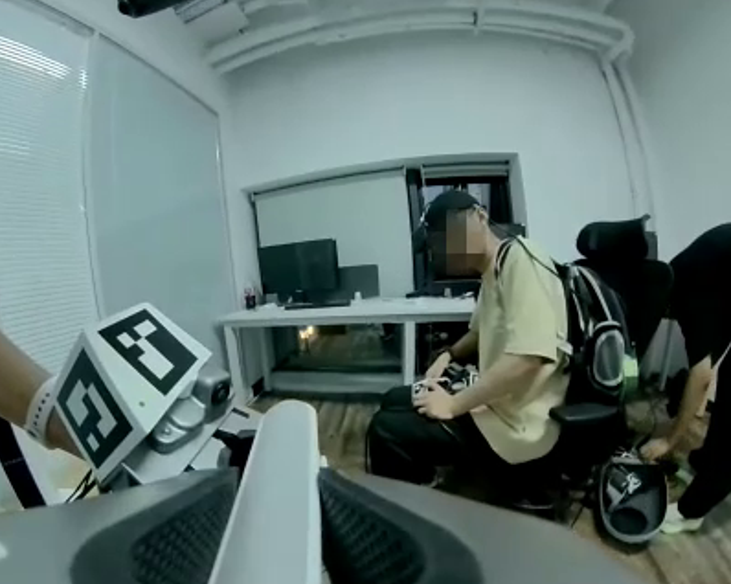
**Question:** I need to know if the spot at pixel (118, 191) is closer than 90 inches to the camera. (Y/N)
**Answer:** Y

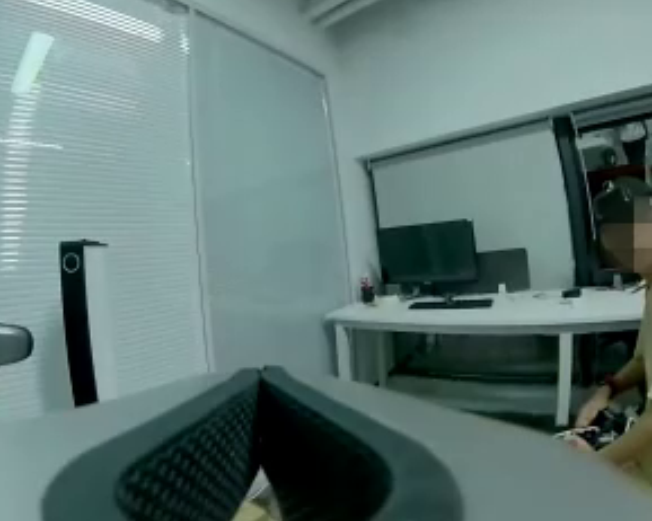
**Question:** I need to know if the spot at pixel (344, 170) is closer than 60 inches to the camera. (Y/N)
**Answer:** N

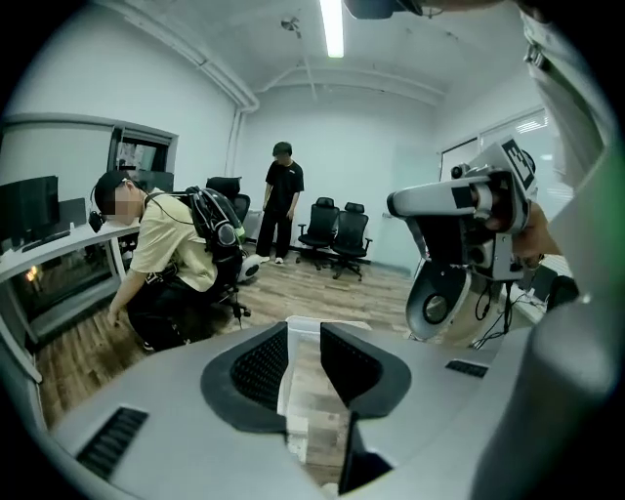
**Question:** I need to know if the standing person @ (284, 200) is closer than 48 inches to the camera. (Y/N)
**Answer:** N

